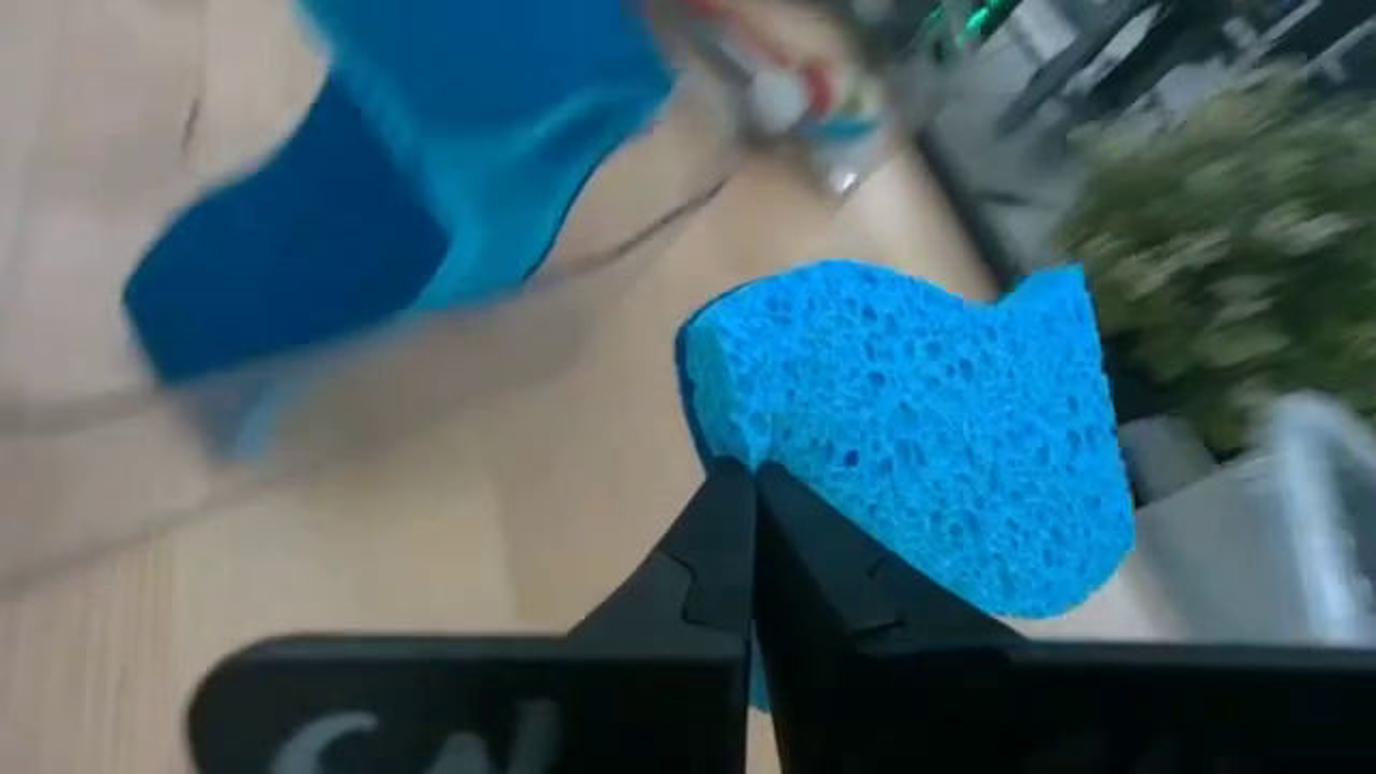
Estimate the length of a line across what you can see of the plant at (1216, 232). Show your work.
Physical span ≈ 16.2 cm
Opposite edges: (1216, 95), (1216, 448)
Apparent span = 448 - 95 = 353 px
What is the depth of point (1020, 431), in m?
0.132
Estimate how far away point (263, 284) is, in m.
0.197
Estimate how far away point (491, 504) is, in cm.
24.5
